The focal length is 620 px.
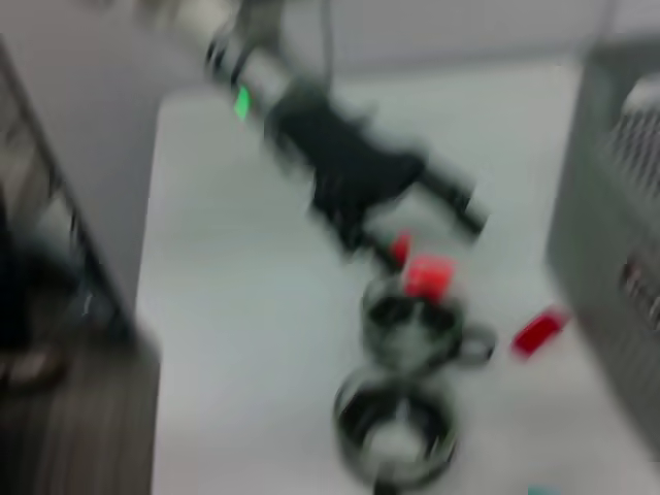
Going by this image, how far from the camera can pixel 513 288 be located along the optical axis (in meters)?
0.496

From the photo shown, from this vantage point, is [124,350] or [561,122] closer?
[561,122]

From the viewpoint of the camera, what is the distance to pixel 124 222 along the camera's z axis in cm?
101.0

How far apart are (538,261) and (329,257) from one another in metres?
0.174

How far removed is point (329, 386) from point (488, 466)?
11.5 centimetres

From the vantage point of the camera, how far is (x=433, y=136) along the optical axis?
0.659 m

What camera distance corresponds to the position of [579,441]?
1.297ft

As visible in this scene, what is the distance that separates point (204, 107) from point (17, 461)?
0.855 m

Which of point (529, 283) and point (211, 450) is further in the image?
point (529, 283)

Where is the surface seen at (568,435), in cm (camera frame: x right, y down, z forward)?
(14.7, 11.8, 39.9)

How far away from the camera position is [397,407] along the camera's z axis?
0.418 meters

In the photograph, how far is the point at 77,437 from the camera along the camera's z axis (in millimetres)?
1218

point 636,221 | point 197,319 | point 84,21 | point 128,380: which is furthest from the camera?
point 128,380

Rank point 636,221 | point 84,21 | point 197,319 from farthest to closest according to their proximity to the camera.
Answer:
point 84,21, point 197,319, point 636,221

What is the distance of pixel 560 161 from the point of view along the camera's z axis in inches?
24.16

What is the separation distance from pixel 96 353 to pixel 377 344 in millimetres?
1079

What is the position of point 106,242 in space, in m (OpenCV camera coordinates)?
(-0.374, -0.011, 1.024)

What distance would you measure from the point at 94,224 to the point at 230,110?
39.5 centimetres

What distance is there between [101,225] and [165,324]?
58.5cm

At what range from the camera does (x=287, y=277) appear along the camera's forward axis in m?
0.514

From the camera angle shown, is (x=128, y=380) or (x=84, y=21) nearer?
(x=84, y=21)

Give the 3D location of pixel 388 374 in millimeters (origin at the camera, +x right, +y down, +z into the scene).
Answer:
(36, 87, 436)

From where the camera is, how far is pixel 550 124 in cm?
66.6
